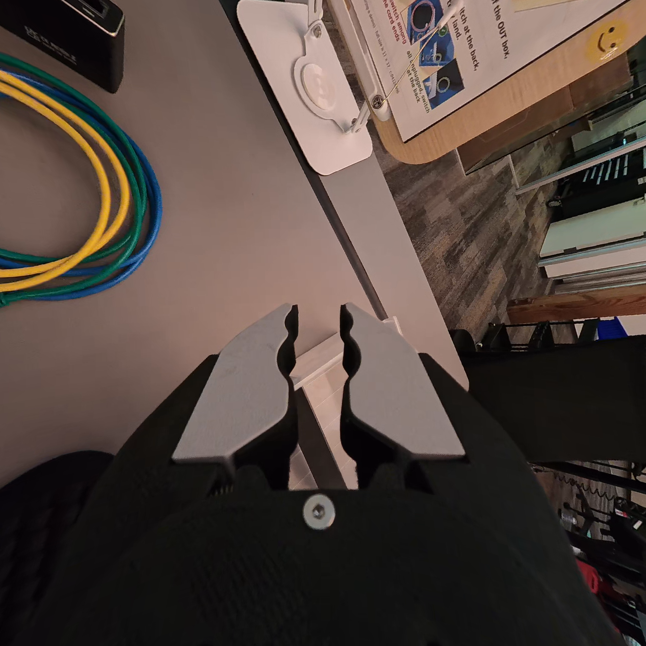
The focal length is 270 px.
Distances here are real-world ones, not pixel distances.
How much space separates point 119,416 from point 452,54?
1.495ft

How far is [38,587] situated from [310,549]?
29.5 centimetres

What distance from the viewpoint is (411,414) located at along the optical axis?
7.3cm

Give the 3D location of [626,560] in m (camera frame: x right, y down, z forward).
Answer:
(2.789, 2.182, 2.492)

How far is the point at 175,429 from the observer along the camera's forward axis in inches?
2.74

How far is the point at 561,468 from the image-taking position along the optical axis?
2382 millimetres

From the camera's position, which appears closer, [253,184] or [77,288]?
[77,288]

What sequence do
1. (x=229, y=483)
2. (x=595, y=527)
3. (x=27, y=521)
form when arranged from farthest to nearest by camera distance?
(x=595, y=527)
(x=27, y=521)
(x=229, y=483)

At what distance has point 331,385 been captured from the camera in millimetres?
396

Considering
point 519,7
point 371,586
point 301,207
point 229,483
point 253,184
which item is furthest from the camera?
point 301,207

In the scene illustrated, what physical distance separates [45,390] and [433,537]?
0.30m

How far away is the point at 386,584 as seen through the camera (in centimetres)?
4.2

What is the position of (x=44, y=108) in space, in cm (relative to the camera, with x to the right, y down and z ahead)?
(-21.4, -16.5, 20.9)

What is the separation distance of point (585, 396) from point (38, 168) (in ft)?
3.46

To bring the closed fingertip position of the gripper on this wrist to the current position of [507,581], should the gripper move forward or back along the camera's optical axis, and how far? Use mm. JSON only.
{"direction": "back", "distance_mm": 103}

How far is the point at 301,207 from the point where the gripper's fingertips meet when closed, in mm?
288

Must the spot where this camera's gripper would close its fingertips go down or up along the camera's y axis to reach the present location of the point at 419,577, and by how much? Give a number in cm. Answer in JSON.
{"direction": "down", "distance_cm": 4.7}

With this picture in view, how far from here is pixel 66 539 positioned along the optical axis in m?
0.21

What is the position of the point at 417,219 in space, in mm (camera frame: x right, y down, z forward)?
(643, -705, 1847)

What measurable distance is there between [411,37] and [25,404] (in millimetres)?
462

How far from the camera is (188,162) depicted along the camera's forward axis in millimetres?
297

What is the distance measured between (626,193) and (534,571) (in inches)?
205.45

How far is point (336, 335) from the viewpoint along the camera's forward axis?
40.0 centimetres

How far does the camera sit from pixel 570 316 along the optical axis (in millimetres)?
2349

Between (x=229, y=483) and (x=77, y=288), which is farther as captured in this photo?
(x=77, y=288)

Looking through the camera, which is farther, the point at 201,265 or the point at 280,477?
the point at 280,477

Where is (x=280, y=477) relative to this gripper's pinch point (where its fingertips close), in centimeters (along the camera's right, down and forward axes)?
(-4.9, 19.0, 17.6)
